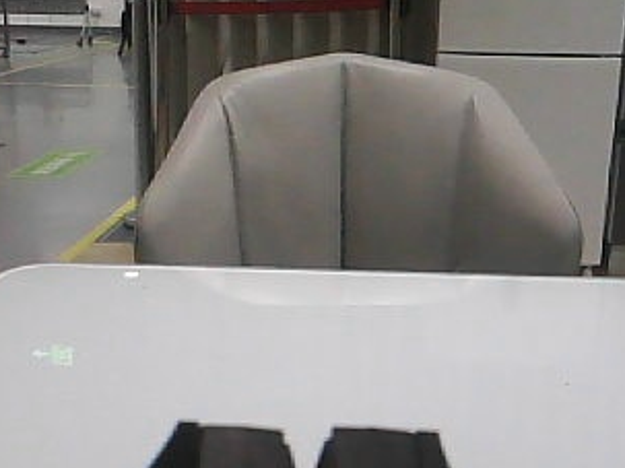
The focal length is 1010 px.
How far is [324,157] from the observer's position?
1.20 m

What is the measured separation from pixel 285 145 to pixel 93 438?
633 mm

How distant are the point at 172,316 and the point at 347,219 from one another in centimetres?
43.1

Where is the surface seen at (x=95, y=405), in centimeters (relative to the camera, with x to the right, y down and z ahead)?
(-13.9, 11.0, 64.6)

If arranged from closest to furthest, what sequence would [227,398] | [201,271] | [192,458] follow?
[192,458]
[227,398]
[201,271]

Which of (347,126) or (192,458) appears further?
(347,126)

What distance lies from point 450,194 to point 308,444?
0.62 meters

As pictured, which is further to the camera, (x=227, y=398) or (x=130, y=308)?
(x=130, y=308)

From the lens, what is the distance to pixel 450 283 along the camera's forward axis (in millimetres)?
905

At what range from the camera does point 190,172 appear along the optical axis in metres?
1.12

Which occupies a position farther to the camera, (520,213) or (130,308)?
(520,213)

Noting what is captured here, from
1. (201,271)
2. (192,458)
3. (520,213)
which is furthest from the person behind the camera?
(520,213)

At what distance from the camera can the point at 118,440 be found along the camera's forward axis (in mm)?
596

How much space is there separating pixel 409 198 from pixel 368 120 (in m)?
0.11

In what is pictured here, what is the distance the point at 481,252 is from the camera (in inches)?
44.83

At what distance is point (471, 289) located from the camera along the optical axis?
2.924ft

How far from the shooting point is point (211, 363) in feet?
2.35

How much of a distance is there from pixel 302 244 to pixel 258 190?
8.2 centimetres

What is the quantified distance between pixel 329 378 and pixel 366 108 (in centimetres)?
56.9

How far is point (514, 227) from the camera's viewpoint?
1114mm

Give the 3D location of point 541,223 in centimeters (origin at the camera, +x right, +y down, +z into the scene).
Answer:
(24.7, -1.1, 109.5)

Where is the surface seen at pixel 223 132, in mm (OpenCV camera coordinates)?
(-102, -116, 1163)

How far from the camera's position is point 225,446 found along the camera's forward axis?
0.11 metres
